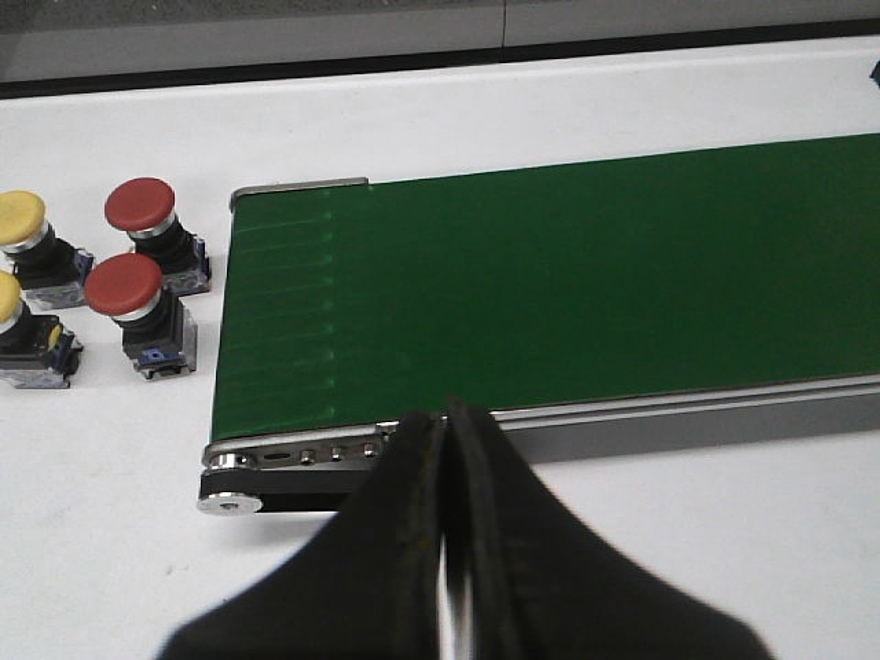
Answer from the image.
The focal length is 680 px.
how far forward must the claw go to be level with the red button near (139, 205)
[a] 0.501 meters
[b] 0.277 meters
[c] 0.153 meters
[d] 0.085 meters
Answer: b
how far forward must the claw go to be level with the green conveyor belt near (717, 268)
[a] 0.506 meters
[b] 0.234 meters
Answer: b
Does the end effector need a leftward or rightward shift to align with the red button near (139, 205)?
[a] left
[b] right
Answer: a
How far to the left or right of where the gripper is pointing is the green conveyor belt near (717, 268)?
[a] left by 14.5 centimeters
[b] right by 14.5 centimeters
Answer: b
